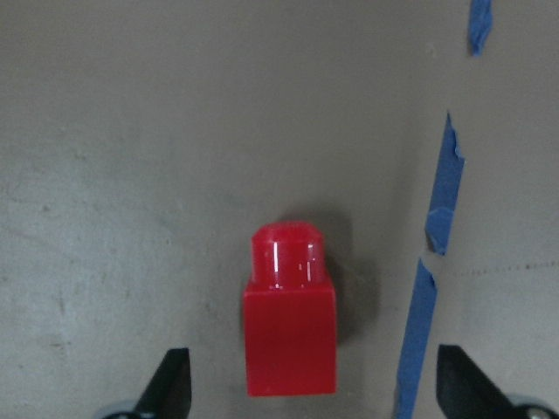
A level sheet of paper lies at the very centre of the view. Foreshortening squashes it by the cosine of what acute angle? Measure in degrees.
8
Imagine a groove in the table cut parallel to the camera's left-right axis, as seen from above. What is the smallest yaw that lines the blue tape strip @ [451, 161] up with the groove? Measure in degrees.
82
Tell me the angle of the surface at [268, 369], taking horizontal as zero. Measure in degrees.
1
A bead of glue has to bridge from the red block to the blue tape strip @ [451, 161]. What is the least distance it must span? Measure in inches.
1.7
